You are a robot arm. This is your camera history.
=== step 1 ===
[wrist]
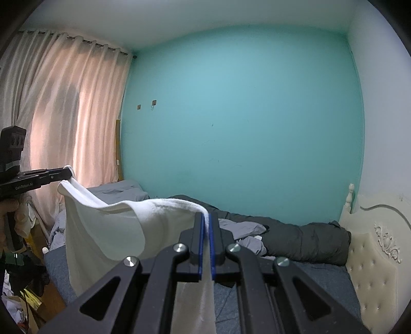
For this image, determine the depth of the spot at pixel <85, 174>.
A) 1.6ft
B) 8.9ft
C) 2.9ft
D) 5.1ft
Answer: D) 5.1ft
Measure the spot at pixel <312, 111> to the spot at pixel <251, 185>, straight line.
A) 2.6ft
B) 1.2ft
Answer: A) 2.6ft
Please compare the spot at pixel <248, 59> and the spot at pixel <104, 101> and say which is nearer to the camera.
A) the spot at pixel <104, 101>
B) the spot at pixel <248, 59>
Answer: B) the spot at pixel <248, 59>
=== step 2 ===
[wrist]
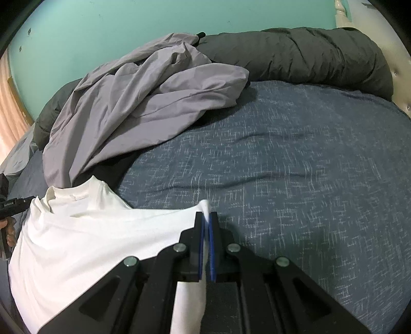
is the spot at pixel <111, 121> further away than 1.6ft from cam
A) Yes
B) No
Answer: B) No
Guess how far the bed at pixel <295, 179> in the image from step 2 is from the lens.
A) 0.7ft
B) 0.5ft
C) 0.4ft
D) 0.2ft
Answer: B) 0.5ft
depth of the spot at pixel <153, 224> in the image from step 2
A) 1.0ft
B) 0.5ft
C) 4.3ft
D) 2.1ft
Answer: B) 0.5ft
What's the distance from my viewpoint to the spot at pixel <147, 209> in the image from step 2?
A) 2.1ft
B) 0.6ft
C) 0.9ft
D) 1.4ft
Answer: B) 0.6ft
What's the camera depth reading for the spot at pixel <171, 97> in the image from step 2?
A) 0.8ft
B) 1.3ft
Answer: A) 0.8ft
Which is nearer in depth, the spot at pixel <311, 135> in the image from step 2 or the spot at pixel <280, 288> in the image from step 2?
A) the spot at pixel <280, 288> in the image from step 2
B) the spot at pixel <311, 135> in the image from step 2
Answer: A) the spot at pixel <280, 288> in the image from step 2
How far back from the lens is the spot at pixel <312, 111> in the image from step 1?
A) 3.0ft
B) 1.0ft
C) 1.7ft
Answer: A) 3.0ft
